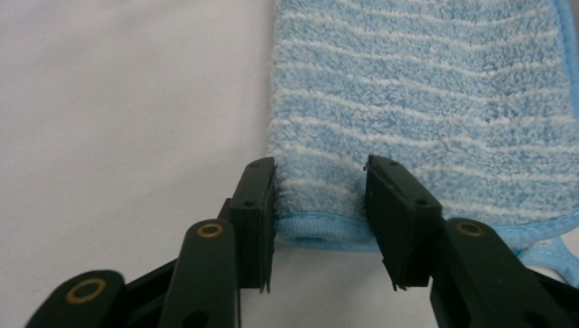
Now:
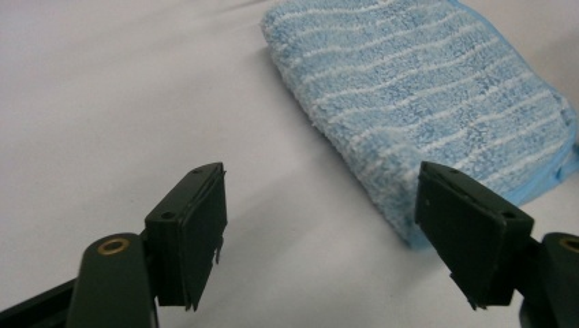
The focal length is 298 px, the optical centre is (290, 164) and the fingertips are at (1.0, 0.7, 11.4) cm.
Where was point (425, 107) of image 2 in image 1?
[402, 96]
